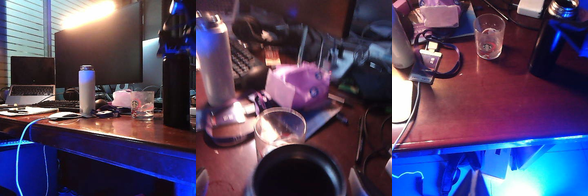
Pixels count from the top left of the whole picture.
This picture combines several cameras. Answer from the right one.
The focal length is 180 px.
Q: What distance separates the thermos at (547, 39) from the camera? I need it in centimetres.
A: Approximately 39.8 cm.
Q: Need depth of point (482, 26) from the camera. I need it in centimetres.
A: Approximately 49.0 cm.
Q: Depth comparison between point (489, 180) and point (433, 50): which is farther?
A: Point (489, 180).
